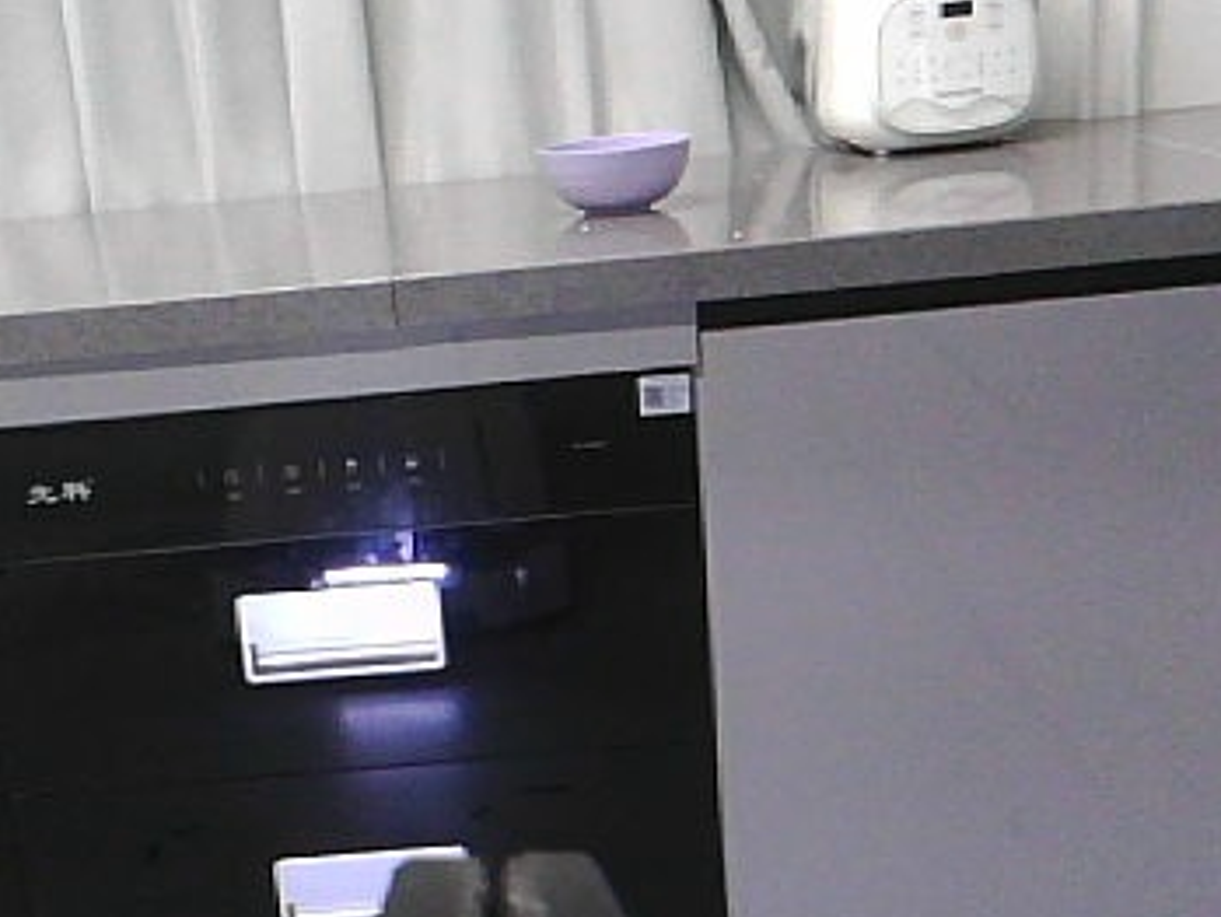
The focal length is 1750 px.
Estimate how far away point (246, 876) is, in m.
1.490
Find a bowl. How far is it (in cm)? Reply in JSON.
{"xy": [613, 169], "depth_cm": 147.4}
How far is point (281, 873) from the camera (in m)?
1.489
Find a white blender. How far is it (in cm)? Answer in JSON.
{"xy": [925, 8], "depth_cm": 165.1}
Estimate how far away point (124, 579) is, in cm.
140.3
